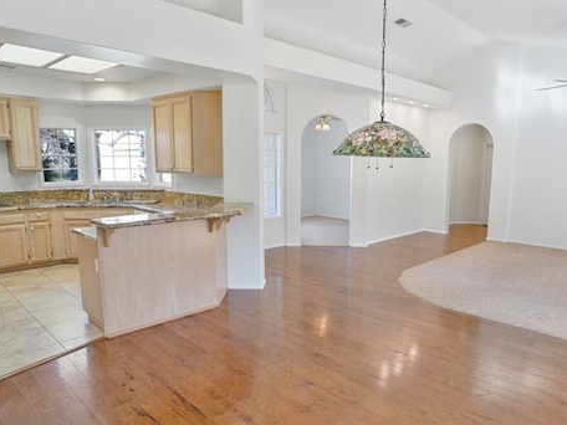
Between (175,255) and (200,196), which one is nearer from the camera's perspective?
(175,255)

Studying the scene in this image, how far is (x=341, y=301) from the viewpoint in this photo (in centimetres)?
475

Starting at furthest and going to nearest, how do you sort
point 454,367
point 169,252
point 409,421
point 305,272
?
point 305,272 > point 169,252 > point 454,367 > point 409,421

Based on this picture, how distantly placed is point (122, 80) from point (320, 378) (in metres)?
5.10

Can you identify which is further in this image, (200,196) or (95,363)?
(200,196)

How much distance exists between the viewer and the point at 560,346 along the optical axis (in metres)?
3.51

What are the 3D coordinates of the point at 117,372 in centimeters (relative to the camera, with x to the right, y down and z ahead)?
(-121, 118, 324)

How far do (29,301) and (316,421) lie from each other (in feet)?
12.1

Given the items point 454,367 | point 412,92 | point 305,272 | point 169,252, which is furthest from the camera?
point 412,92

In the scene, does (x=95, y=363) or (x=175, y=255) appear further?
(x=175, y=255)

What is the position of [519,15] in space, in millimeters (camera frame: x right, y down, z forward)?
(3249, -2714, 5694)

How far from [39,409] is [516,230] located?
796 cm

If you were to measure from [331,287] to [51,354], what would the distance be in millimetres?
2977

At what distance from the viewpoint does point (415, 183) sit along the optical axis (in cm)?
899

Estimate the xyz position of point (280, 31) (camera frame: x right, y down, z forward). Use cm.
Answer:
(-2, -242, 584)

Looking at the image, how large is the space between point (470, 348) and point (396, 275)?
232 centimetres

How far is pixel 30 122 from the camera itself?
635 centimetres

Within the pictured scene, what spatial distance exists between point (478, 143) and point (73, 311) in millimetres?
9506

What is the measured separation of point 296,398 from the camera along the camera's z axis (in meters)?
2.83

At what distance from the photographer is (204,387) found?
300cm

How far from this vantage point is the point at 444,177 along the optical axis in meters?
8.90

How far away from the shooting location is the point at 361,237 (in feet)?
25.5

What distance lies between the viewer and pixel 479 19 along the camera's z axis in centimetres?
628
